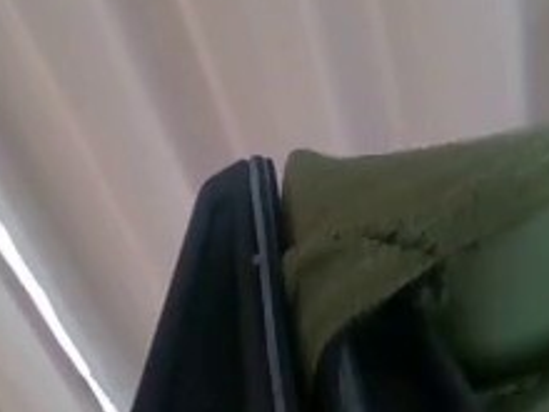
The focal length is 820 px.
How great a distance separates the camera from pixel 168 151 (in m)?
0.846

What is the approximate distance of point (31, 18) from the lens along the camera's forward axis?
0.756 meters

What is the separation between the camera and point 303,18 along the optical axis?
0.819m

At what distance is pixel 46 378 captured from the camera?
0.980 meters

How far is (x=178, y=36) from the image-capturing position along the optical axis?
2.681 feet

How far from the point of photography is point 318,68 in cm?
85.6

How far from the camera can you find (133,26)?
76.6 cm

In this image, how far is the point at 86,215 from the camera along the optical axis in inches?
35.18

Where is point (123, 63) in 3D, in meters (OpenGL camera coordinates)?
(-0.145, 0.136, -0.776)

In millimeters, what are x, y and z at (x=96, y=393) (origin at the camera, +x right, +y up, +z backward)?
(-227, -233, -1023)

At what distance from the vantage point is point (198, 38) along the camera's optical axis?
0.839 m

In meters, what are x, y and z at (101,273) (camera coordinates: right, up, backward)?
(-0.202, -0.075, -0.939)
